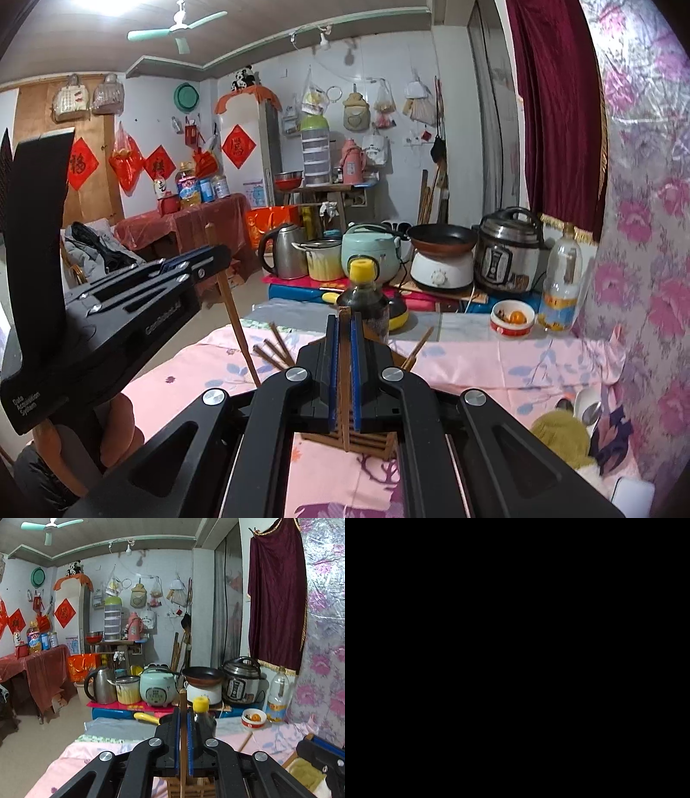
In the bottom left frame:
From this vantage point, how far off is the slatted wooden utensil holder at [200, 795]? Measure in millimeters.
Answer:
226 millimeters
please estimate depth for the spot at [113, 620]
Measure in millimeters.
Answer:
1949 millimeters
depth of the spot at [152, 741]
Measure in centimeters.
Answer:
7.7 centimeters
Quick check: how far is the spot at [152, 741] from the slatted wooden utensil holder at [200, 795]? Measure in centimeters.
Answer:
28.3 centimeters
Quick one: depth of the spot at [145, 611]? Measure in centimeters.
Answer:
222.5 centimeters
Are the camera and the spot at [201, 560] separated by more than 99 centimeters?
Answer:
yes
